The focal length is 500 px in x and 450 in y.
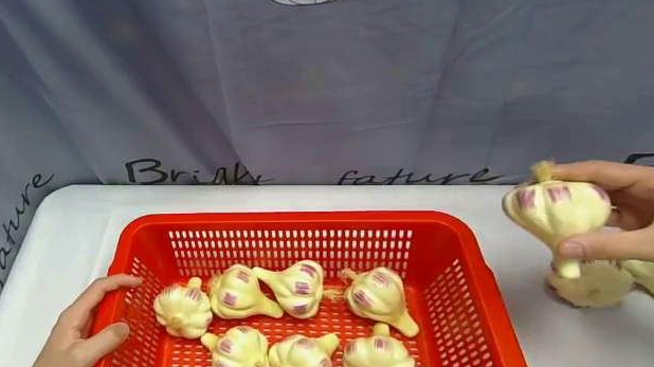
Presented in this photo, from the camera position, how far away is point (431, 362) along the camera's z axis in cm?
54.8

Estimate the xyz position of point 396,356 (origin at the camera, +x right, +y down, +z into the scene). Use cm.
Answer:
(5.5, 16.8, 49.7)

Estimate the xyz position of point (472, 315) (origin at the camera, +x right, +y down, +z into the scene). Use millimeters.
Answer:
(120, 126, 508)

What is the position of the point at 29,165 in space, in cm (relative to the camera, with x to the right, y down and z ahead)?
(-40.8, -2.3, 62.6)

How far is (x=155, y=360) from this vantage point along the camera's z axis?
0.515m

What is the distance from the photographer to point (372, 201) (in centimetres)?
67.5

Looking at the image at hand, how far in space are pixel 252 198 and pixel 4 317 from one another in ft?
1.141

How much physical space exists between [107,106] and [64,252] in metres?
0.240

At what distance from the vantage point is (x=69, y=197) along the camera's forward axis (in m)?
0.668

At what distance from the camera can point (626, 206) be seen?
1.483ft

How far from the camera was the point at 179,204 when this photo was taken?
643 mm

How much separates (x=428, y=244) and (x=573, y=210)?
15.7cm

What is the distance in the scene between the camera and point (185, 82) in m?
0.493

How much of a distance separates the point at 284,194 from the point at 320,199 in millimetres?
46

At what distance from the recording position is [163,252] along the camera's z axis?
1.813 feet

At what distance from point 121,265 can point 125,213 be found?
18.2 centimetres

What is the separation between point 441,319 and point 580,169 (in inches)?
8.05

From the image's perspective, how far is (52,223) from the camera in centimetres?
64.7
